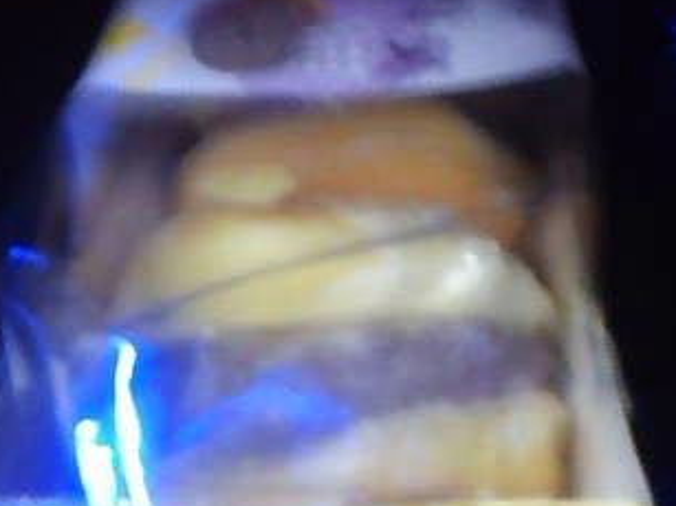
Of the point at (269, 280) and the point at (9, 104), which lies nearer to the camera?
the point at (269, 280)

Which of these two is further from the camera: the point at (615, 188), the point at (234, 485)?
the point at (615, 188)

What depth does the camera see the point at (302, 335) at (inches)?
approx. 4.5 inches

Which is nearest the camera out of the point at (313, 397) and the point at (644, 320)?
the point at (313, 397)

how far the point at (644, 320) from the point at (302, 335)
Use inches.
approx. 3.6 inches

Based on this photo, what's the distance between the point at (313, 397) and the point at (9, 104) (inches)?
approx. 6.7 inches

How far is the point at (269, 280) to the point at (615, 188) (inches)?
approx. 4.4 inches

